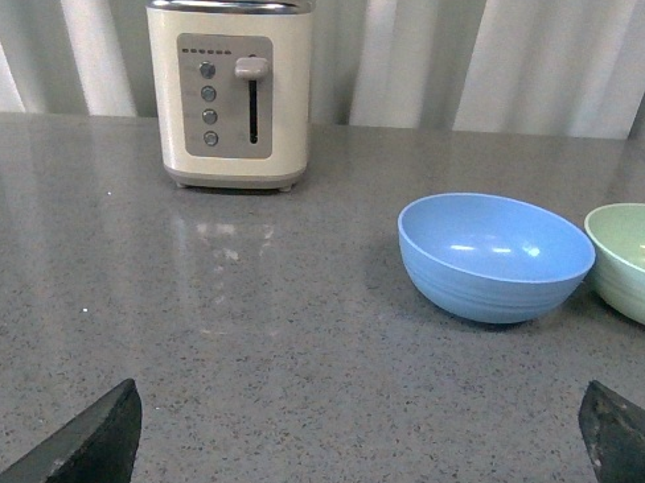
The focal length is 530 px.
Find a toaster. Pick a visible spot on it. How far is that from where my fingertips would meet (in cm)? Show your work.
Where the fingertips would meet: pixel (352, 399), depth ~ 10.2 cm
Toaster: pixel (231, 42), depth ~ 46.4 cm
Forward = object depth - fingertip depth = 46.4 - 10.2 = 36.2 cm
Right of the fingertips ~ -7.5 cm
Down from the fingertips ~ -23.9 cm
Straight-line distance = sqrt(forward**2 + right**2 + down**2) = sqrt(36.2**2 + (-7.5)**2 + (-23.9)**2) = 44.0 cm
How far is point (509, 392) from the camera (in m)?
0.32
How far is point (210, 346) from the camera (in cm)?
34.5
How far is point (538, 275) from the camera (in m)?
0.40
